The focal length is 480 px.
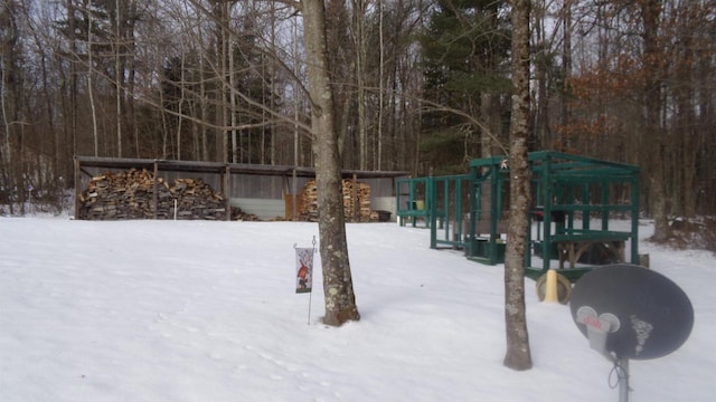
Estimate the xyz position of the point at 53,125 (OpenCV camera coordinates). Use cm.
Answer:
(-1707, -423, 2706)

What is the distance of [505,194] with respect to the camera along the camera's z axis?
23234 mm

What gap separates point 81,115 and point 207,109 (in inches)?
338

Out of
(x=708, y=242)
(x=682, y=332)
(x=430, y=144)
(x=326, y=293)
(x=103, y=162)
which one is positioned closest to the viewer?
(x=682, y=332)

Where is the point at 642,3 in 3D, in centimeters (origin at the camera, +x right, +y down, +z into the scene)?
(788, -546, 1338)

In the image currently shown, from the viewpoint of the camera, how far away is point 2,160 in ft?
75.3

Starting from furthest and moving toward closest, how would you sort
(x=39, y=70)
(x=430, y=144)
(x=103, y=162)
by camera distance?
1. (x=39, y=70)
2. (x=430, y=144)
3. (x=103, y=162)

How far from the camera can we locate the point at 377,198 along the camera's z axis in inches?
854

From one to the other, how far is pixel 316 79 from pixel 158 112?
23956mm

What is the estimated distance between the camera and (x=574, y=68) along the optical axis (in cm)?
1983

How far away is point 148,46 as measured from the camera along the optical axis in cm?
550

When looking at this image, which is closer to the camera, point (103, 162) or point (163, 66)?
point (163, 66)

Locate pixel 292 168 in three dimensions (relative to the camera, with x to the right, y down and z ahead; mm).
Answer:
(-2532, -1277, 18703)

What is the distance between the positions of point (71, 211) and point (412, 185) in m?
15.5

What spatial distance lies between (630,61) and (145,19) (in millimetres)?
13610

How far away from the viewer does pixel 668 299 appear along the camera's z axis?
7.64 ft

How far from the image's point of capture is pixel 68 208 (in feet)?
73.7

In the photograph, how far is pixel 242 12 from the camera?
19.7 feet

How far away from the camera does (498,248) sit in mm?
10094

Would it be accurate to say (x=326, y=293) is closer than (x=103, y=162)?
Yes

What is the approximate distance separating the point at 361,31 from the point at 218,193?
435 inches

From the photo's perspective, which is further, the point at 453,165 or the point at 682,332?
the point at 453,165

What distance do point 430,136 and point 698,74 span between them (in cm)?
1086
